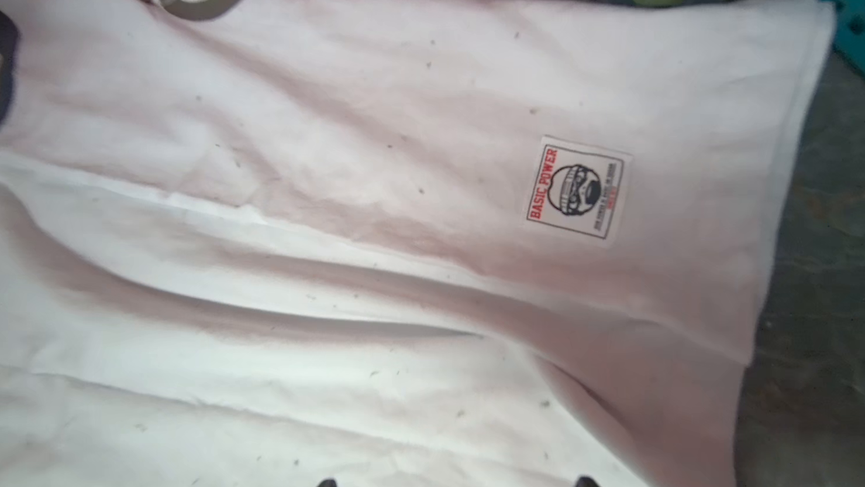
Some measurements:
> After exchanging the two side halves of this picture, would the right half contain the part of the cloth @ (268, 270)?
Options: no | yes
yes
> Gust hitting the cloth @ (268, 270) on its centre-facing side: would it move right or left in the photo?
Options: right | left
left
